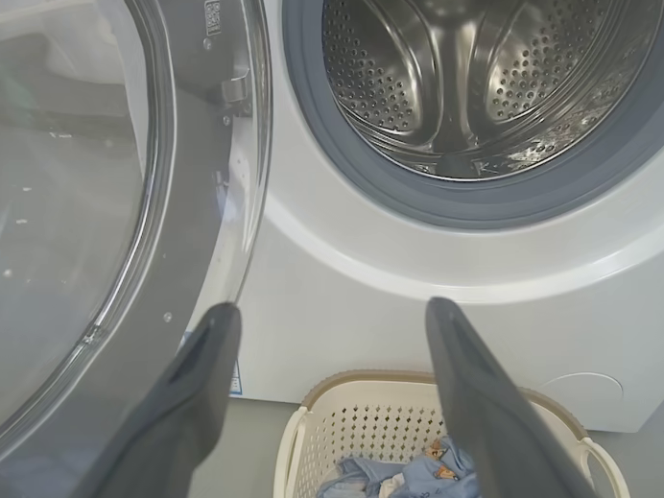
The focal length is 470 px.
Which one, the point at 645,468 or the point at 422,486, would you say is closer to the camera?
the point at 422,486

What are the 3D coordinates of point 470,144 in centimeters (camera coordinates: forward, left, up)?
(42.2, -12.4, 9.3)

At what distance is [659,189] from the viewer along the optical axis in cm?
39.9

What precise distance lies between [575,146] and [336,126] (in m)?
0.206

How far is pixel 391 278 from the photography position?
1.566 ft

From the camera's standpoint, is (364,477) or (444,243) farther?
(364,477)

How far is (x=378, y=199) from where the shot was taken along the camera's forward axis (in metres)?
0.423

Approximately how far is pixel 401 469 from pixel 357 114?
0.377 metres

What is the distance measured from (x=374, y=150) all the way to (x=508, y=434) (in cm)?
35.9

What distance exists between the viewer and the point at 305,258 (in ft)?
1.497

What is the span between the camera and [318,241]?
1.492ft

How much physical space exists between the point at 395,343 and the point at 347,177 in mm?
205

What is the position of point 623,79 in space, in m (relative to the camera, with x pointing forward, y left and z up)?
(0.369, -0.234, 0.137)

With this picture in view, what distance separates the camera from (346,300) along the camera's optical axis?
19.11 inches

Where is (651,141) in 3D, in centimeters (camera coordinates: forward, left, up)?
(37.4, -25.9, 8.7)

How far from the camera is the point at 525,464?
71mm

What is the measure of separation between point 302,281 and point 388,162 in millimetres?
145

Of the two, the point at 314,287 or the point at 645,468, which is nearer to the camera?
the point at 314,287

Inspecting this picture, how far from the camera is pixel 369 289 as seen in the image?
0.473 metres

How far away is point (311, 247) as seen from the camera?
0.453 m

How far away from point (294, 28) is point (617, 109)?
0.878ft
